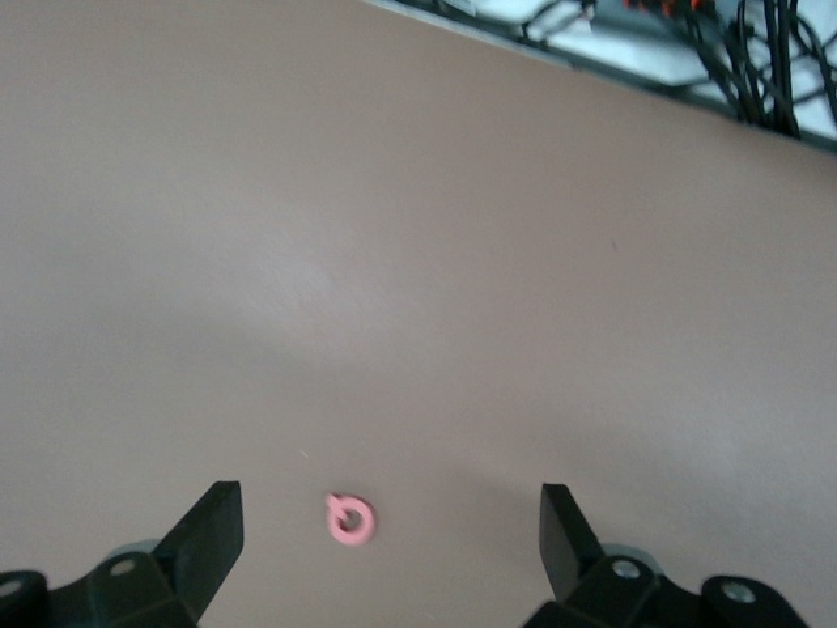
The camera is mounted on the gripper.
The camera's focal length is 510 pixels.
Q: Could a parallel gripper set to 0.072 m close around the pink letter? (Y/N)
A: Y.
